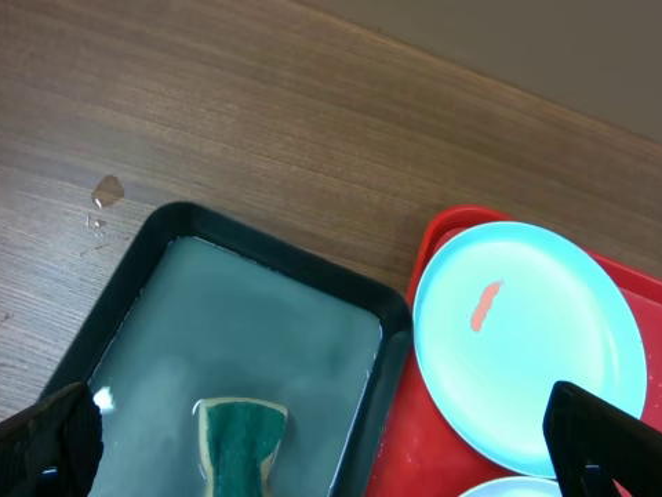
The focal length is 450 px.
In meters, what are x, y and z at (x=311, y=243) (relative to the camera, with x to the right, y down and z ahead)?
(-0.015, -0.004, 0.344)

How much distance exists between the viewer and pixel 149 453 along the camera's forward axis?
270 millimetres

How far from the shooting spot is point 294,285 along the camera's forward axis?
0.328 m

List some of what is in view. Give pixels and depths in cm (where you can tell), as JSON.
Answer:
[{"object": "sponge", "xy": [240, 439], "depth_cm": 26.2}, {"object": "pan", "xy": [268, 246], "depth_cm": 31.2}, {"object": "small water drop", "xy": [106, 189]}, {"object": "smeared plate", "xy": [544, 345], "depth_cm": 34.7}]

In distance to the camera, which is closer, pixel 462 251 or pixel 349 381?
pixel 349 381

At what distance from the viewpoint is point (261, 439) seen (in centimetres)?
27.0

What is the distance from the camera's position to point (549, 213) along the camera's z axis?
1.316ft

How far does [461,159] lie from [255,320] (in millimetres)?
232

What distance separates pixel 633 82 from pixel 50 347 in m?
0.531

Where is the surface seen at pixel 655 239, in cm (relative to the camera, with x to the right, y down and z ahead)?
(30.1, -0.8, 41.6)

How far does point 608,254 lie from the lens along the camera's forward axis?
398 millimetres

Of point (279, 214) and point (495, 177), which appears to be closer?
point (279, 214)

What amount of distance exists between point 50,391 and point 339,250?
208 mm

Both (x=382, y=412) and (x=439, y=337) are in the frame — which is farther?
(x=439, y=337)

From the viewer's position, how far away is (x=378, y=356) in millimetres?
319

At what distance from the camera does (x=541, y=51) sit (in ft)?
1.365

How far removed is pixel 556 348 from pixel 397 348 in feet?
0.447

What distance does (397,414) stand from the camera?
1.013 ft
